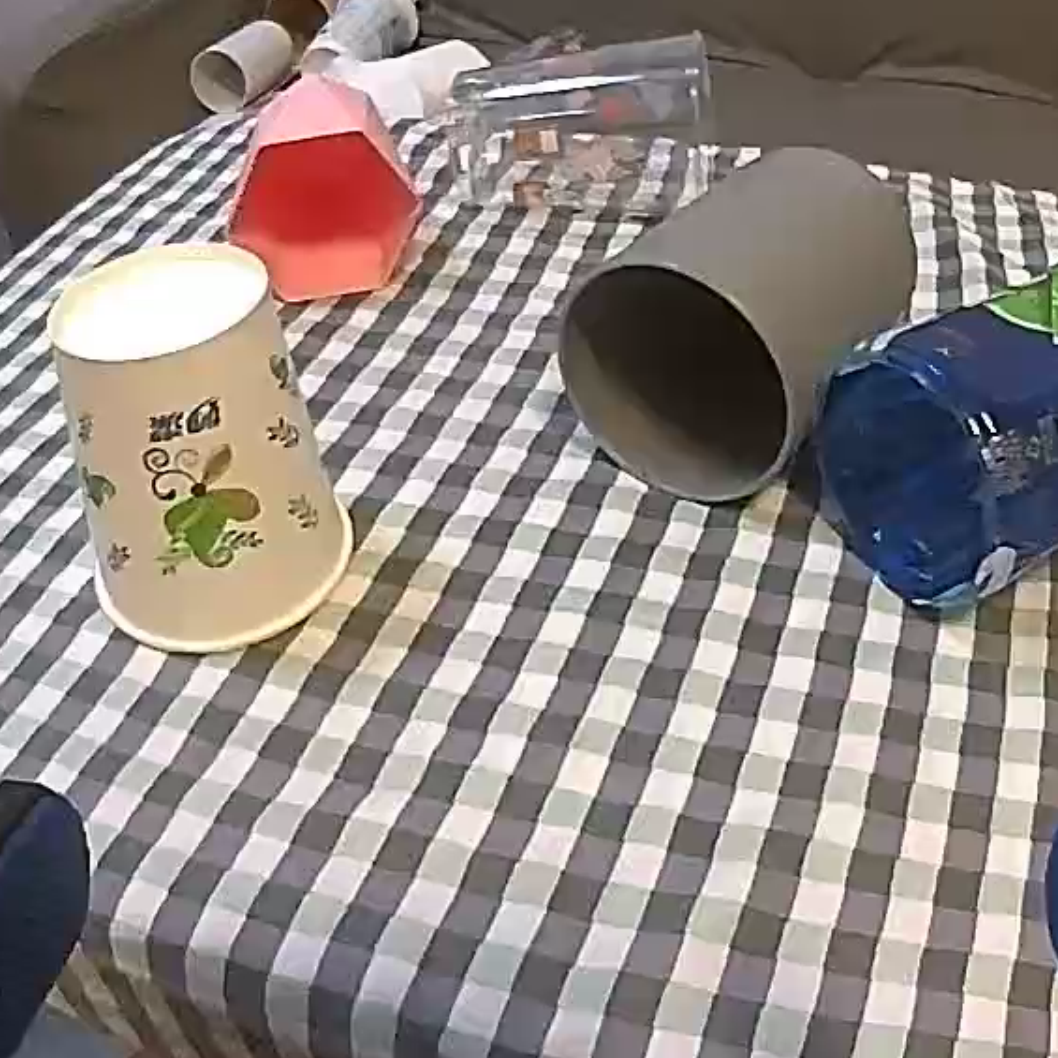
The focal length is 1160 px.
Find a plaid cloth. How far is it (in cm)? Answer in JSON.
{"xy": [609, 858], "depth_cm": 22.6}
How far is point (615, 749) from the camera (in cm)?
24.9
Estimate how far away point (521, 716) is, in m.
0.257
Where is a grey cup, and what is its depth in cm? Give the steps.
Location: (703, 343)
Edge pixels: (618, 462), (845, 157)
Apparent size = √((845 - 618)² + (462 - 157)²) = 380 px
Real size ≈ 11.2 cm
Depth = focal length × real size / apparent size = 1160 × 11.2 / 380 = 34.2 cm
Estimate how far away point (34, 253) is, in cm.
44.4
